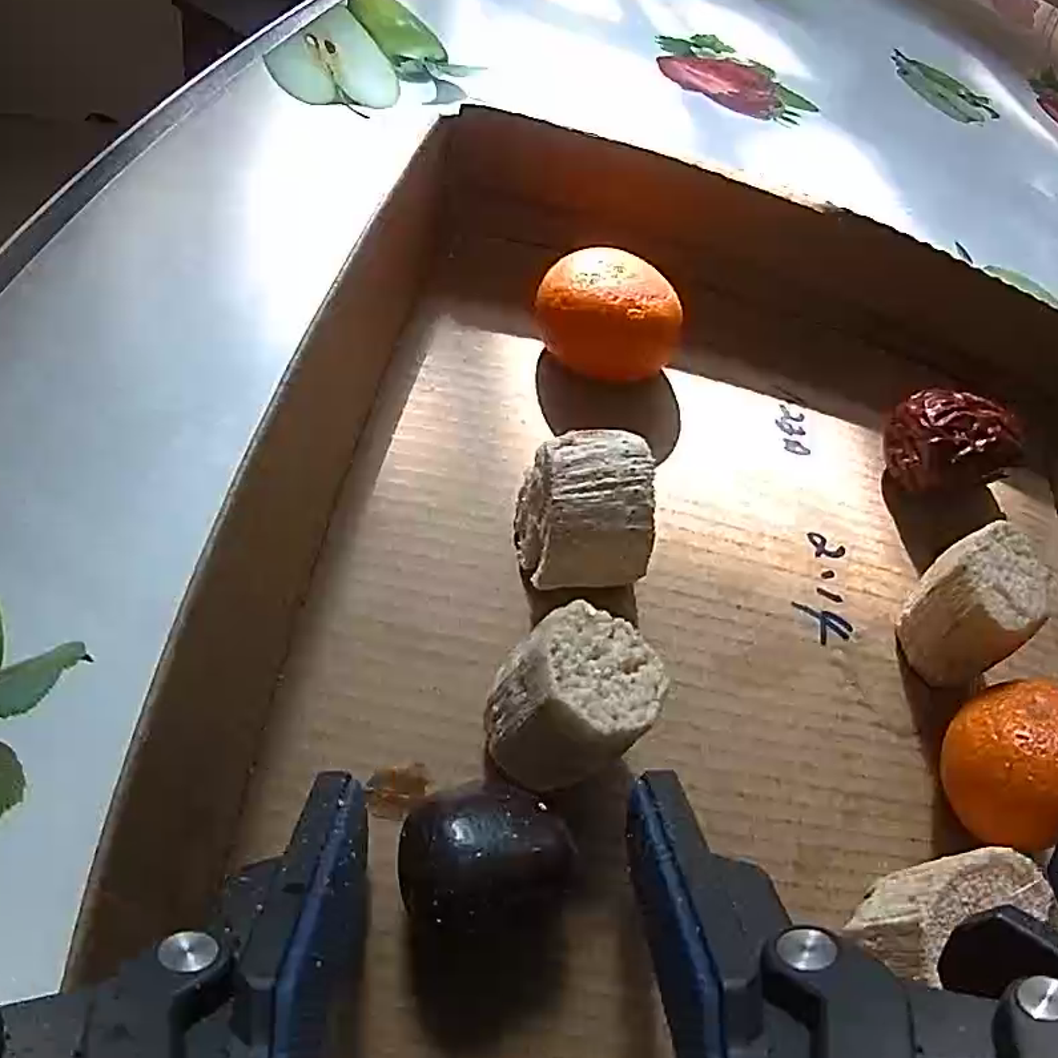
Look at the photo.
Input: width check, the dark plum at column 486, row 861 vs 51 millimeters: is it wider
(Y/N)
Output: N
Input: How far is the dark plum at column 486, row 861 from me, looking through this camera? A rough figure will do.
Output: It's about 11 centimeters away.
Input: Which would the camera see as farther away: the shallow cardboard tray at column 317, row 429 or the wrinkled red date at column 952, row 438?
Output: The more distant is the wrinkled red date.
